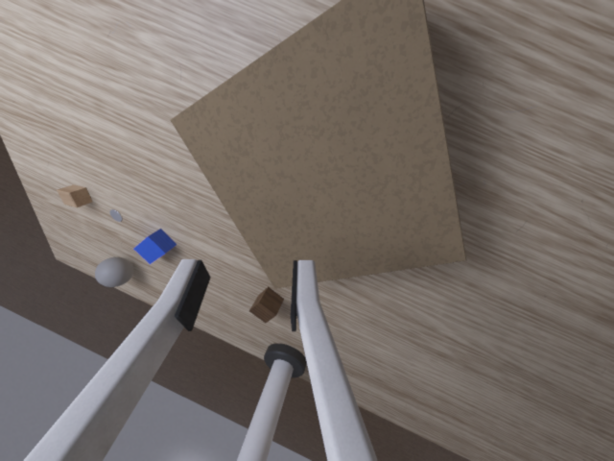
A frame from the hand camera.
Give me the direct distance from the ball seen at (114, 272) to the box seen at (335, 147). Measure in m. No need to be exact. 0.47 m.
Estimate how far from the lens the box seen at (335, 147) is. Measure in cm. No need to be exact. 16 cm.
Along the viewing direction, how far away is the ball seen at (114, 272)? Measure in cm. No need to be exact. 41 cm.
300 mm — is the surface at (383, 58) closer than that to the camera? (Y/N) Y.
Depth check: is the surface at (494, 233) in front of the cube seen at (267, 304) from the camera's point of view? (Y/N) Y.
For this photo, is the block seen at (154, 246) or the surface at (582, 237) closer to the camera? The surface at (582, 237).
